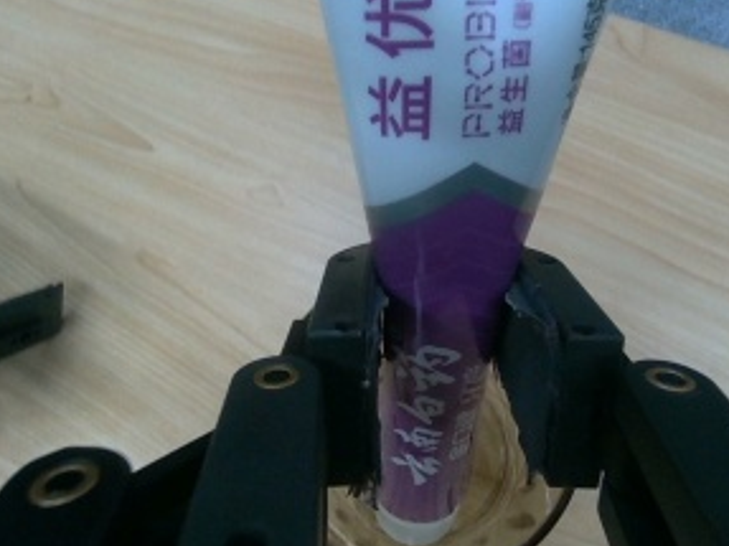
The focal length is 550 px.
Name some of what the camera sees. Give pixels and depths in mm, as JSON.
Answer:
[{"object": "toothpaste tube", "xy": [455, 153], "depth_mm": 69}]

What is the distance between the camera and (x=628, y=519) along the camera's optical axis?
6.7 centimetres

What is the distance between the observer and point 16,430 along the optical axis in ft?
0.820

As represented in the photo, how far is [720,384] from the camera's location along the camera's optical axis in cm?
22.3

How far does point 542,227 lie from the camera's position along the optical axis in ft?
0.858

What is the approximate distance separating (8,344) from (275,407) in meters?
0.218

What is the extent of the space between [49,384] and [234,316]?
89 millimetres

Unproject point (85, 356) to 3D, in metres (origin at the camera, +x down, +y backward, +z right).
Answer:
(0.039, -0.261, -0.130)

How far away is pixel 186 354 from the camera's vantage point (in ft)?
0.840

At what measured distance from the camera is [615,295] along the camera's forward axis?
24.4 centimetres

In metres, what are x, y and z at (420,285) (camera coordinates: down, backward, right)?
(0.002, -0.085, 0.009)

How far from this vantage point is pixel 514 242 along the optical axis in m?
0.082

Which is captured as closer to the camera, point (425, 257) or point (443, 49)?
point (443, 49)

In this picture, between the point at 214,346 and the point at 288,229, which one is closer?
the point at 214,346

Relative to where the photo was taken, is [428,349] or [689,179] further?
[689,179]

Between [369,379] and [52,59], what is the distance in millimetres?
361

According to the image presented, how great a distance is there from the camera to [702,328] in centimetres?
23.3

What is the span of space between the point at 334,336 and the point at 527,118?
37 millimetres
